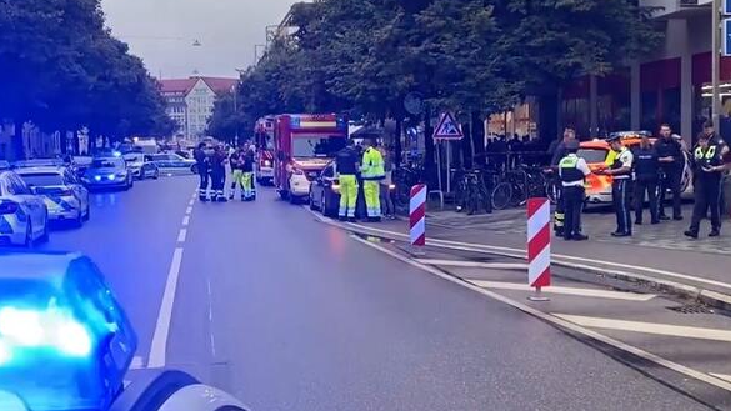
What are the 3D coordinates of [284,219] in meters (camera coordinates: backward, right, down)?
(-31.24, -2.05, 0.35)

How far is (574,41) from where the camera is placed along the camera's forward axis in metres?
33.1

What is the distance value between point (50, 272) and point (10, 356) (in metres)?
0.38

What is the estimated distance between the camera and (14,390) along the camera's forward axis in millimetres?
2961

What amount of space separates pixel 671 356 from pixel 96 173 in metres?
47.6

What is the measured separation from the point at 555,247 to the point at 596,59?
1463 cm

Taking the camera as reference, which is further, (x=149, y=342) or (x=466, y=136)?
(x=466, y=136)

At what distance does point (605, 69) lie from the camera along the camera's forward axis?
33.9 m

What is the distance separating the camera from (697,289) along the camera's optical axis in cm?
1425

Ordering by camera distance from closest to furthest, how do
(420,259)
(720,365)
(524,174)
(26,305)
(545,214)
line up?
(26,305)
(720,365)
(545,214)
(420,259)
(524,174)

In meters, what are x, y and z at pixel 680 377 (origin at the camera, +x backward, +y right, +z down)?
(-9.49, 2.44, 1.34)

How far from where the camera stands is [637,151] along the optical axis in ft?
74.9

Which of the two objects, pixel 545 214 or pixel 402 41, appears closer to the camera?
pixel 545 214

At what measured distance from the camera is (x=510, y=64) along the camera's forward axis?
3254 centimetres

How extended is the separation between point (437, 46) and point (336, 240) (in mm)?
9929

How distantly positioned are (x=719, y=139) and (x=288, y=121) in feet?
76.9

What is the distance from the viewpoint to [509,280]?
16559 mm

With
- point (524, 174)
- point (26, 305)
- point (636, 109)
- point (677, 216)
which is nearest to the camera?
point (26, 305)

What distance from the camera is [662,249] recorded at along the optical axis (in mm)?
19075

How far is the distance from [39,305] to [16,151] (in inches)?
2876

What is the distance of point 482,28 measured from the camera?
31741 millimetres

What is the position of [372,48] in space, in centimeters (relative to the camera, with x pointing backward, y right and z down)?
(-3325, 20, -422)

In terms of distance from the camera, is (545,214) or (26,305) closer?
(26,305)
